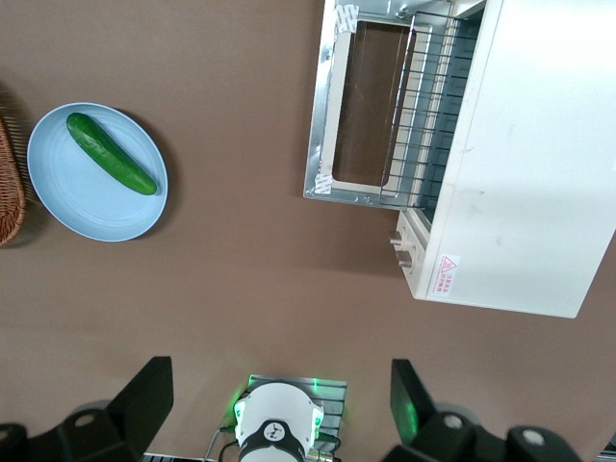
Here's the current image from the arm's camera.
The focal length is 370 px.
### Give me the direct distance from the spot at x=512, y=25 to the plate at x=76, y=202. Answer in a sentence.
As the crow flies, the spot at x=512, y=25 to the plate at x=76, y=202 is 0.668 m.

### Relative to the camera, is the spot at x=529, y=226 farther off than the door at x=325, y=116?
Nope.

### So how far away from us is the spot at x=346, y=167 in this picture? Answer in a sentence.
Relative to the camera, the spot at x=346, y=167 sits at a depth of 0.606 m.

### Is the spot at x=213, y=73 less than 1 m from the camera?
Yep.

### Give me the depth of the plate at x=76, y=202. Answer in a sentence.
The estimated depth of the plate at x=76, y=202 from the camera is 0.626 m.

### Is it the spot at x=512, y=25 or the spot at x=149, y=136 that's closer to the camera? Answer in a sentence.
Depth-wise, of the spot at x=512, y=25 and the spot at x=149, y=136, the nearer is the spot at x=512, y=25.

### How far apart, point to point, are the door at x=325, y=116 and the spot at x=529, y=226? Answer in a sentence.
The segment joining the door at x=325, y=116 and the spot at x=529, y=226 has a length of 0.305 m.

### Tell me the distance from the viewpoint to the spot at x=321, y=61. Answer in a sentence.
Measured from the camera, the spot at x=321, y=61 is 0.516 m away.

